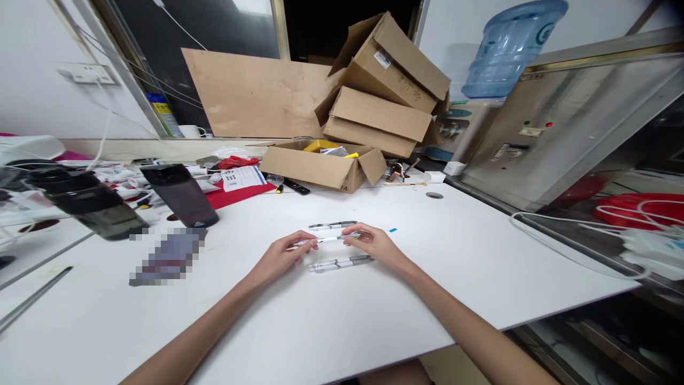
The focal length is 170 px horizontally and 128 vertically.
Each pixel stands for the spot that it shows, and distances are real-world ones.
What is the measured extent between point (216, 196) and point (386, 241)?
64.4 centimetres

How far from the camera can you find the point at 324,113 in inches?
31.19

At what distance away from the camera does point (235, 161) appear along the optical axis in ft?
2.664

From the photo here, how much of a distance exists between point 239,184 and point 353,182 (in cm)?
46.6

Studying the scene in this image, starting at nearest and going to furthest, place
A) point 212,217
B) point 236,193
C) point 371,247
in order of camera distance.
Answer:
point 371,247
point 212,217
point 236,193

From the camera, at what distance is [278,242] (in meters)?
0.328

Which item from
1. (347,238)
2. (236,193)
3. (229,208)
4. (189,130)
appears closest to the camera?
(347,238)

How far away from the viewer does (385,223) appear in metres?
0.515

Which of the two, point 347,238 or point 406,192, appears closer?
point 347,238

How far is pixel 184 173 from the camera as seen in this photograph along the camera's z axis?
1.278 ft

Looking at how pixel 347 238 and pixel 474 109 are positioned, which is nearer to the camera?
pixel 347 238

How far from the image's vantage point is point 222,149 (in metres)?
0.903

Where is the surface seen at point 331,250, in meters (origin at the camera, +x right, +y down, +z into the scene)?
(-0.044, 0.190, 0.402)

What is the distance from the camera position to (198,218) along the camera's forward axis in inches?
17.43

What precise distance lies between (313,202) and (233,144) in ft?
2.657

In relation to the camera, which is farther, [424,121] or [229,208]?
[424,121]

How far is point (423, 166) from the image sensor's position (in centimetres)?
107.3

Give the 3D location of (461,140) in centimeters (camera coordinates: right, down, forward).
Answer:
(61.3, -36.0, 91.7)

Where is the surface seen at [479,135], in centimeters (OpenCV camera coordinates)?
(64.8, -36.1, 83.6)

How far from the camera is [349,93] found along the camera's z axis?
2.370 ft

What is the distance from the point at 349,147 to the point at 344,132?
0.094 metres

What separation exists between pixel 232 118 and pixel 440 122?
1.198m

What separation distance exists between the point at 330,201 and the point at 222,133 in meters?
0.931
